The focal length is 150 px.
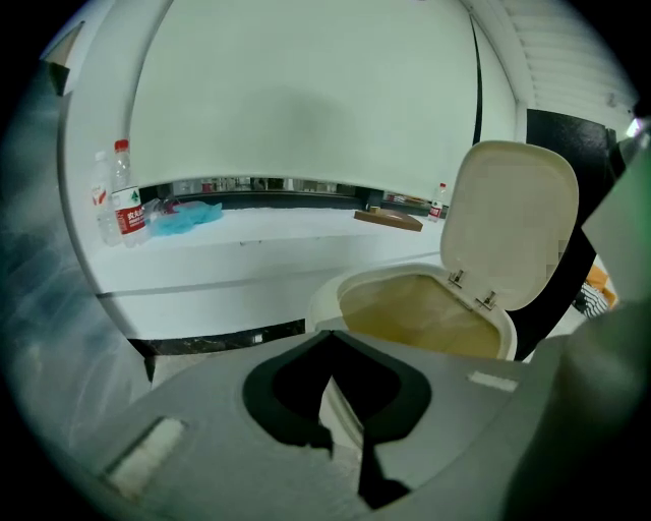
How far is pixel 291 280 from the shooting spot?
36.6 cm

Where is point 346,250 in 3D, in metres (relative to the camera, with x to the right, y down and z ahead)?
(0.049, -0.017, 0.389)

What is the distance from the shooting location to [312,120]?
1.224ft

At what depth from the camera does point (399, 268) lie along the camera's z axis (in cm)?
22.5

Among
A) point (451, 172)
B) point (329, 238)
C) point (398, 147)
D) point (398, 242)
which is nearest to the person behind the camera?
point (329, 238)

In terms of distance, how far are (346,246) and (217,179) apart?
40.3 centimetres

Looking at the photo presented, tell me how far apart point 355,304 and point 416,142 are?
0.766 meters

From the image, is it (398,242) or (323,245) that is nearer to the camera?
(323,245)

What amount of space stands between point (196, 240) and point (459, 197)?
18.51 inches

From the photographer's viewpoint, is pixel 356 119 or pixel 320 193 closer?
pixel 356 119

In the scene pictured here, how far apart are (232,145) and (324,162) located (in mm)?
281

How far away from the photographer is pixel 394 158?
21.29 inches

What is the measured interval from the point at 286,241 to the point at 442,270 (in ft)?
0.993

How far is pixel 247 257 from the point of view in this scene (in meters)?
0.292

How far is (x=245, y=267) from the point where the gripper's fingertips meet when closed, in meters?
0.262

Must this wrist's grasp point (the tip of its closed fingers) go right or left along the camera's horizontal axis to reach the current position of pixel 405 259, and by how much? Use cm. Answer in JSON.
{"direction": "right", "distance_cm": 27.9}

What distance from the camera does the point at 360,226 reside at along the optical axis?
0.456m

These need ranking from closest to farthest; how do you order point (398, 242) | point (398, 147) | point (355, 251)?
point (355, 251)
point (398, 242)
point (398, 147)

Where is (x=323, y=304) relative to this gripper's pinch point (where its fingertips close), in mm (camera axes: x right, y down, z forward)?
(-11, -7, 35)

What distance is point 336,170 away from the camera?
479mm

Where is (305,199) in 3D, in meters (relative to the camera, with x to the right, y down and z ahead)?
(-0.083, -0.221, 0.567)

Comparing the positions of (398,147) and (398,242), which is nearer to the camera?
(398,242)

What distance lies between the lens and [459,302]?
0.654ft

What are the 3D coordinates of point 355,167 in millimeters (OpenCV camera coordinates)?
(101, -323, 500)

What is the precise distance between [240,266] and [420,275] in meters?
0.342

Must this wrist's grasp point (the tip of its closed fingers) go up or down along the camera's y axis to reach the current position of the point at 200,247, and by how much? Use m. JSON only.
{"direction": "up", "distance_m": 0.071}

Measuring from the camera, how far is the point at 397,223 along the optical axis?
19.71 inches
